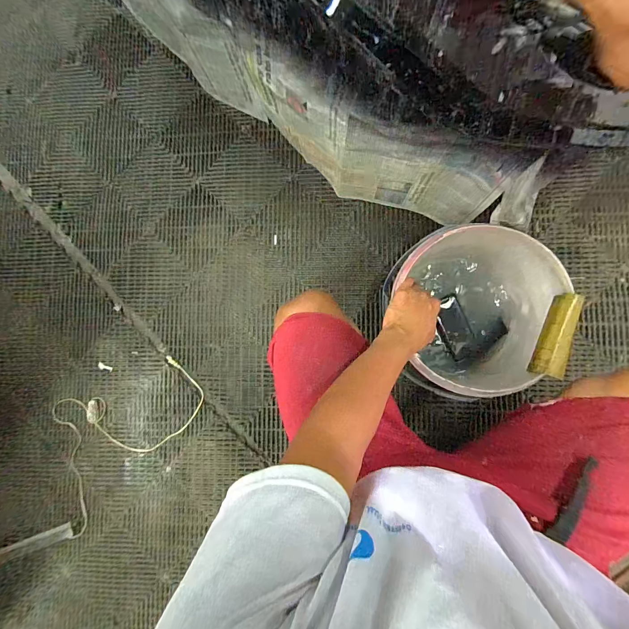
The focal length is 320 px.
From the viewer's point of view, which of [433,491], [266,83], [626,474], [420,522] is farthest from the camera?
[266,83]

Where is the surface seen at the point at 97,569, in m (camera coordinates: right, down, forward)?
(-0.594, 0.697, 0.883)

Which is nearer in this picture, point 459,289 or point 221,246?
point 459,289

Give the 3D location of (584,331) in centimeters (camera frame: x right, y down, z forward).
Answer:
(69.7, 4.3, 83.1)

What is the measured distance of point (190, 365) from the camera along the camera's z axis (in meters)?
0.911

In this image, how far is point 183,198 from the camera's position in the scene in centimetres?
95.6

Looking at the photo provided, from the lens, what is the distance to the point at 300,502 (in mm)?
288

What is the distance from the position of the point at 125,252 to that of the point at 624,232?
1.363 meters

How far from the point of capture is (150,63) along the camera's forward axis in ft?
3.314

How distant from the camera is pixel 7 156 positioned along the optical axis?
1.014 meters

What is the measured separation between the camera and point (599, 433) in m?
0.484

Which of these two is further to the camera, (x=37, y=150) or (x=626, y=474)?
(x=37, y=150)

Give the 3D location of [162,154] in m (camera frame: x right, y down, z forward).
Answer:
(-0.468, -0.491, 0.991)

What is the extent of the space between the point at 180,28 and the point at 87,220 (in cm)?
64.0

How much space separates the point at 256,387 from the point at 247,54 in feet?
2.396

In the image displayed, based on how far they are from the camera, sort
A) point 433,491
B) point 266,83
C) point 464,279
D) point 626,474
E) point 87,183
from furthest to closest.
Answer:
point 87,183
point 464,279
point 266,83
point 626,474
point 433,491

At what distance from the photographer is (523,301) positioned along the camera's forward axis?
66.4 centimetres

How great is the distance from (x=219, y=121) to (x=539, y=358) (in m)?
1.019

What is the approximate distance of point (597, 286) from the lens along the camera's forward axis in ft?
2.714

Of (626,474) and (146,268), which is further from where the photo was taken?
(146,268)

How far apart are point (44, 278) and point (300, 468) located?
3.638ft

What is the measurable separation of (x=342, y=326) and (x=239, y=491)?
29.3 centimetres

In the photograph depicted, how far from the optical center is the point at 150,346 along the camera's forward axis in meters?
0.931
